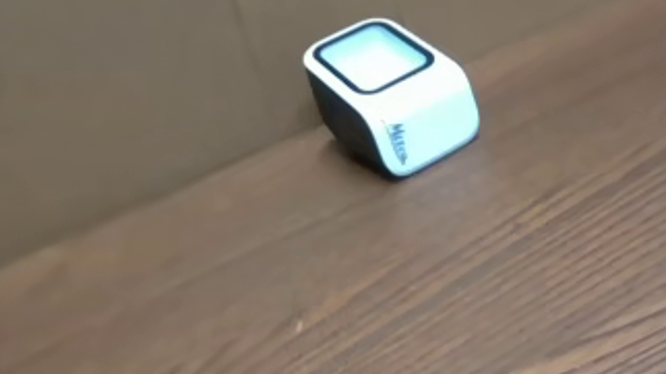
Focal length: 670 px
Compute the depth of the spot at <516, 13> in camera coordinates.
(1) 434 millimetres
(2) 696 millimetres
(2)
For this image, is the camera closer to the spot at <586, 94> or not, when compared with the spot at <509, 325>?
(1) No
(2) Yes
(1)
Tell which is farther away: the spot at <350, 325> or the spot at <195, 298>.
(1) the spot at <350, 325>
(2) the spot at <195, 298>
(2)
